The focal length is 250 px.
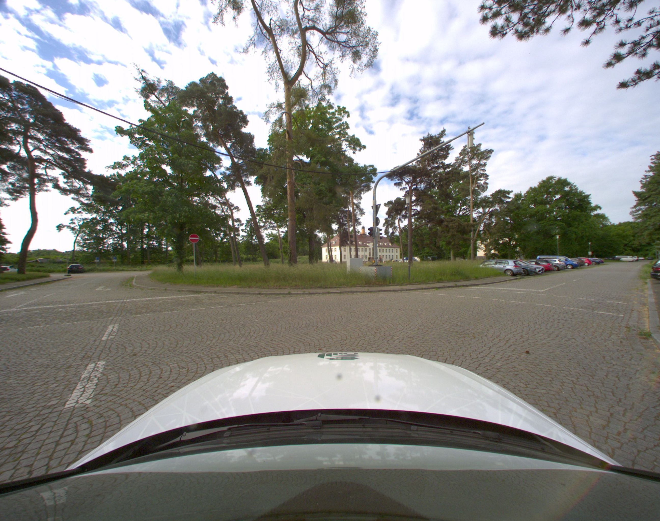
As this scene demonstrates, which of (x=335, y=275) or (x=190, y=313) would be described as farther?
(x=335, y=275)

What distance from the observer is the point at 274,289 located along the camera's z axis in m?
13.4

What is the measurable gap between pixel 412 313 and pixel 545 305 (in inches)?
178

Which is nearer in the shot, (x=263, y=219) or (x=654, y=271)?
(x=654, y=271)

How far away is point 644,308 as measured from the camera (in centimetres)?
771

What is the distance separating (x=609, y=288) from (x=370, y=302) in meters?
12.7

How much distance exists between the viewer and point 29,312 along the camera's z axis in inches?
320

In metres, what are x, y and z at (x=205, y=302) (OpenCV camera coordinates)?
(-5.16, 1.72, 9.88)

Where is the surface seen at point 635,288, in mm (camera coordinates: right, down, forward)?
(15350, 1492, 12576)

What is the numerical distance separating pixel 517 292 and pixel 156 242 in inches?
3564

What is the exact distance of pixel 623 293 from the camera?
10.8 m

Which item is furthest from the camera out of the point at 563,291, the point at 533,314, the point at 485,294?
the point at 563,291

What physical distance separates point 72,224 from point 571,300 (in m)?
105

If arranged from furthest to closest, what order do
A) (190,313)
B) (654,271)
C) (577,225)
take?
(577,225) > (654,271) > (190,313)

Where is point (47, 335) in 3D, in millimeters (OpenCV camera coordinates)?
(-6248, 1636, 5382)

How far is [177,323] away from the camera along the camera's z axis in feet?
20.7

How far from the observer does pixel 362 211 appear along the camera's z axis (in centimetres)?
5345

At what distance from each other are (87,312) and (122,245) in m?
91.9

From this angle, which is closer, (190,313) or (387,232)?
(190,313)

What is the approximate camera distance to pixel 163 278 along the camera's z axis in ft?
61.0

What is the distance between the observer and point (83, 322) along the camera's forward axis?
21.2ft

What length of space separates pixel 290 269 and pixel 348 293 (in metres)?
4.75

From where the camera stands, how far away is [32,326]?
20.0 feet
